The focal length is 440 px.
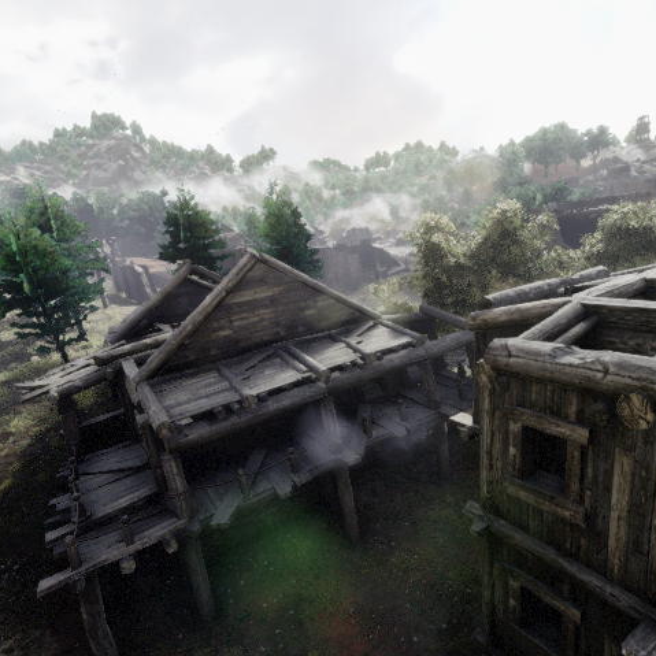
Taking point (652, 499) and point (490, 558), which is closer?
point (652, 499)

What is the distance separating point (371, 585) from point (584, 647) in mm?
7312

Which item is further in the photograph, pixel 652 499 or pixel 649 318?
pixel 649 318

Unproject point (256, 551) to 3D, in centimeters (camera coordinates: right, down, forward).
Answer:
(-225, 717, 1369)

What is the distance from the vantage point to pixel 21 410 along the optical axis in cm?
2431

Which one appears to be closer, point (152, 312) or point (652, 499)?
point (652, 499)

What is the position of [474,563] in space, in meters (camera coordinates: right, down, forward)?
(4.38, 7.05, 12.26)

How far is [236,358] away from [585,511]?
1078cm

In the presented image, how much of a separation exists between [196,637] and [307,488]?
17.6 feet

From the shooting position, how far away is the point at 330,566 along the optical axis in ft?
42.2

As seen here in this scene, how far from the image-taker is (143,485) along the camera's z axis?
43.7 ft

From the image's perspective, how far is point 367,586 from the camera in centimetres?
1206

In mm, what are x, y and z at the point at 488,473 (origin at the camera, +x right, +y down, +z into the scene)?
(2586, 2348, 6705)

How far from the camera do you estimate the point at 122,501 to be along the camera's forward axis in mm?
12515

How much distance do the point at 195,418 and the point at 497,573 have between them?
1444 centimetres

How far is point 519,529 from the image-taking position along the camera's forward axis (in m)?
6.33

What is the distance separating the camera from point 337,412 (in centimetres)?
1586

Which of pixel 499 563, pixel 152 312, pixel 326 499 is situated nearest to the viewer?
pixel 499 563

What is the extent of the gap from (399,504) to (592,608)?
374 inches

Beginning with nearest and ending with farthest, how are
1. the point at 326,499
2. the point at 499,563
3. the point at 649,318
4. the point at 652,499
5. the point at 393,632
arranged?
the point at 652,499 → the point at 649,318 → the point at 499,563 → the point at 393,632 → the point at 326,499

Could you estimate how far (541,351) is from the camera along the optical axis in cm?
557

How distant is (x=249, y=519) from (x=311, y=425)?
12.0 feet

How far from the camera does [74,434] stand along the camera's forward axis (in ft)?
52.8
